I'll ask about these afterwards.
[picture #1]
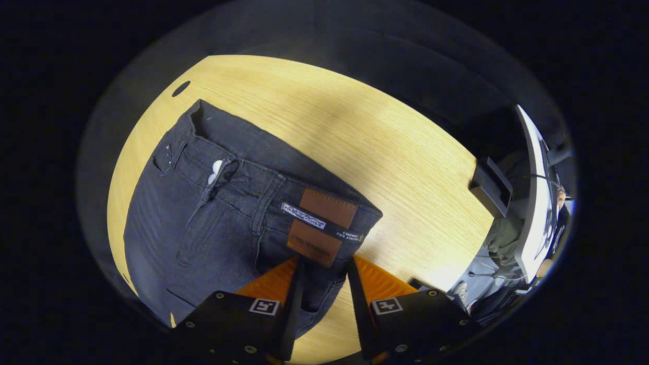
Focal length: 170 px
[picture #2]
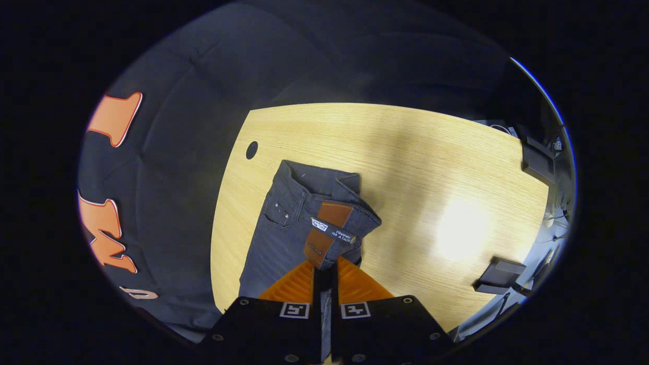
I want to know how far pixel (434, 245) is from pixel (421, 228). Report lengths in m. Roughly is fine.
0.03 meters

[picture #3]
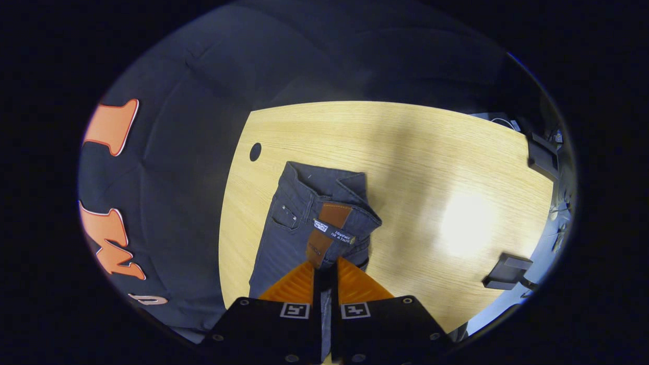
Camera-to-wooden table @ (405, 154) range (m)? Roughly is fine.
0.20 meters

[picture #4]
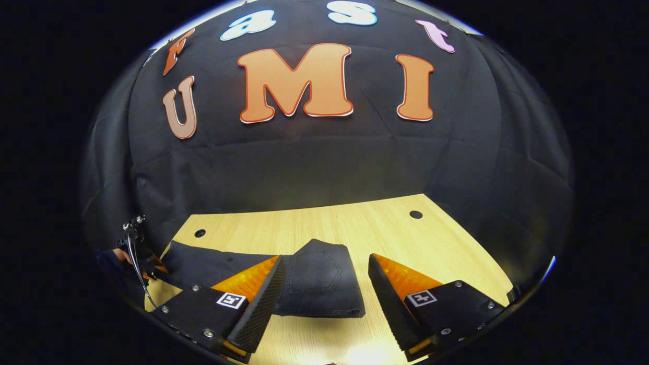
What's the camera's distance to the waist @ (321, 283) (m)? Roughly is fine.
0.31 meters

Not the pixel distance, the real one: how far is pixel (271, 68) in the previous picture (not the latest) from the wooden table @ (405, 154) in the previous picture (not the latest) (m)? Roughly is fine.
0.54 meters

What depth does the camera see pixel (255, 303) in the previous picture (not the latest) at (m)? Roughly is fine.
0.06 meters

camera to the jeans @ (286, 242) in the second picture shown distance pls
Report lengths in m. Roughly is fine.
0.27 meters

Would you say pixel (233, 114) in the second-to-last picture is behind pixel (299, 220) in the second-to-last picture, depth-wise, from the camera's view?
yes

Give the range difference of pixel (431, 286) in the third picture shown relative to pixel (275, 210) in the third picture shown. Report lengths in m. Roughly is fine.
-0.18 meters

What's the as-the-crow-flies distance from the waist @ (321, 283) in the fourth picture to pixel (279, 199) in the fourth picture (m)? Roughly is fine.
0.42 meters

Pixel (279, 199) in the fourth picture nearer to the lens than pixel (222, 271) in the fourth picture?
no

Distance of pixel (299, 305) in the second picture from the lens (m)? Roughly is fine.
0.06 meters

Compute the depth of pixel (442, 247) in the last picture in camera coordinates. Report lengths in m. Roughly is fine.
0.39 meters

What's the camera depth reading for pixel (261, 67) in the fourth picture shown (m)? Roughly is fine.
0.37 meters

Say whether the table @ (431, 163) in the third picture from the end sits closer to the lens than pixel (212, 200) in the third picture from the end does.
yes

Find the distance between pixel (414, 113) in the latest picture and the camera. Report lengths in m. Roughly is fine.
0.49 meters

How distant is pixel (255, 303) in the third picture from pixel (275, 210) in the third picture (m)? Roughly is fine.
0.27 meters

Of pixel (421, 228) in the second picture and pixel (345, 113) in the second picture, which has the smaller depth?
pixel (421, 228) in the second picture

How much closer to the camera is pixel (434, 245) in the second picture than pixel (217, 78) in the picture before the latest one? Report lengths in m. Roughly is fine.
0.16 meters

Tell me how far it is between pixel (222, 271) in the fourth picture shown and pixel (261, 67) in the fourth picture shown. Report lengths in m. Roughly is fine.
0.69 meters

